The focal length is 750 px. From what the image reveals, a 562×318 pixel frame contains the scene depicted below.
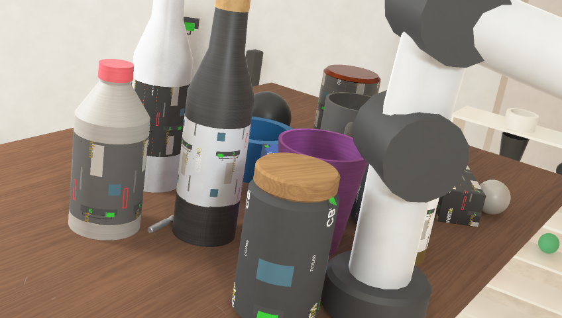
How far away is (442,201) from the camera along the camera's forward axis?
2.672 ft

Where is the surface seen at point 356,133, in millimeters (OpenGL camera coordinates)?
(60, 20, -594)

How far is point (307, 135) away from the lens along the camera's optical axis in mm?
728

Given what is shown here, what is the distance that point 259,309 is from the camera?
563mm

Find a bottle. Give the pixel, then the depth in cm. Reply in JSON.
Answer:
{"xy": [215, 134], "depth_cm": 64.9}

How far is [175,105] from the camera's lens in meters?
0.76

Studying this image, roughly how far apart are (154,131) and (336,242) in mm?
215

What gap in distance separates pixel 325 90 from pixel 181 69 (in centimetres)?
25.1

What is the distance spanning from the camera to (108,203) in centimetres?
65.8

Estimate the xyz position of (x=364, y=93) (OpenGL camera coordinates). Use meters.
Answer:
(0.104, 0.081, -0.929)

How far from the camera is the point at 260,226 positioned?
54.5cm

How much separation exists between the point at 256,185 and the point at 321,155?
7.57 inches

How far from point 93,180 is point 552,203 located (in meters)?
0.58

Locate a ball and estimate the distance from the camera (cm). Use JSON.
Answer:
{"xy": [495, 197], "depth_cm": 84.3}

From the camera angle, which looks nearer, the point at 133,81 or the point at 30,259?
the point at 30,259

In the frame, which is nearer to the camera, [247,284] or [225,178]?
[247,284]

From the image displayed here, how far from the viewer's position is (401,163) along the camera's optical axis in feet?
1.77

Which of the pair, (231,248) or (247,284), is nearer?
(247,284)

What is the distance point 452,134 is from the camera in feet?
1.77
